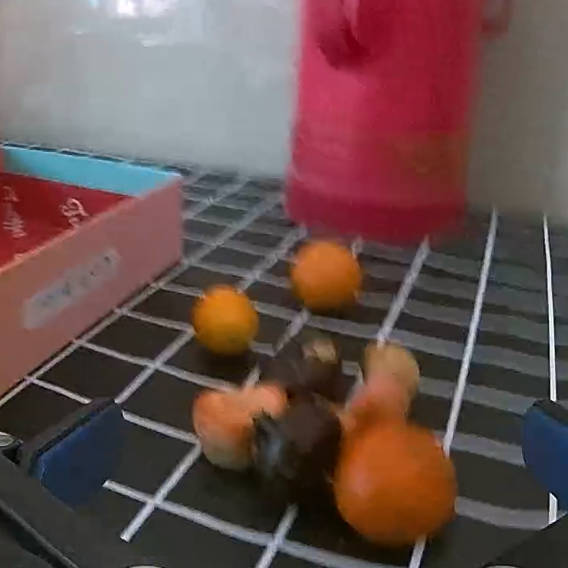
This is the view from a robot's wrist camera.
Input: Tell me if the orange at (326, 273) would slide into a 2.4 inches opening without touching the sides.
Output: Yes.
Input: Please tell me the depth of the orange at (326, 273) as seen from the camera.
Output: Approx. 13.2 inches.
